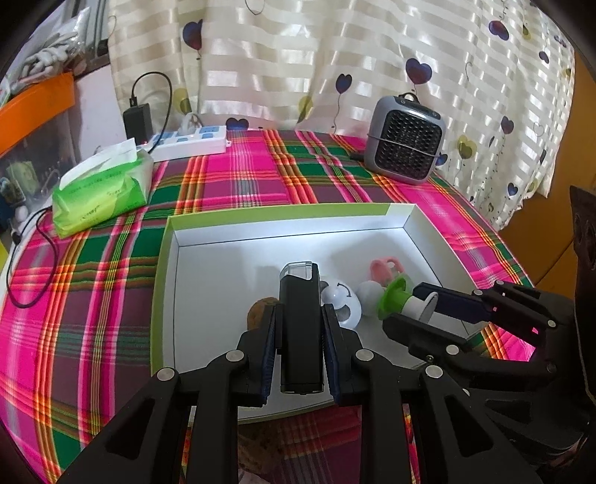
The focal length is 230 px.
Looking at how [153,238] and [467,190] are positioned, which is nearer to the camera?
[153,238]

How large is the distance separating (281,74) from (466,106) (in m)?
0.470

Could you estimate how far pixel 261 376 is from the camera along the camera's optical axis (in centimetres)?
7.1

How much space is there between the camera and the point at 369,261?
0.203 meters

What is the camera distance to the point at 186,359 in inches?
4.85

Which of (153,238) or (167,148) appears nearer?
(153,238)

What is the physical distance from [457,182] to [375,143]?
48.8 centimetres

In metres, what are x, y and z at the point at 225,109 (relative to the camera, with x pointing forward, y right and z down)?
(0.355, -0.136, -0.271)

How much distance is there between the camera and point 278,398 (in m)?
0.119

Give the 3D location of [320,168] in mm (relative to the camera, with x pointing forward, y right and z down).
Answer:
(320, 33, -123)

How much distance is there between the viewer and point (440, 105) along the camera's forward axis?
0.375 metres

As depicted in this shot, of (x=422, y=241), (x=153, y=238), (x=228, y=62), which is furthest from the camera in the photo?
(x=228, y=62)

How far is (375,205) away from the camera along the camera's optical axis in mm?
209

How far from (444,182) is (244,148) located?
400 millimetres

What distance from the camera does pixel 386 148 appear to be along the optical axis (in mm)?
299

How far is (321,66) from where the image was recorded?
31.5 cm

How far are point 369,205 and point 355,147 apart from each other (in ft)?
0.878

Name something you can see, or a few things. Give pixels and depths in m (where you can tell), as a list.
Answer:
- black charger (138,119): 0.246 m
- brown nut-like ball (259,314)
- open white box (167,261): 0.147 m
- plaid tablecloth (238,175): 0.278 m
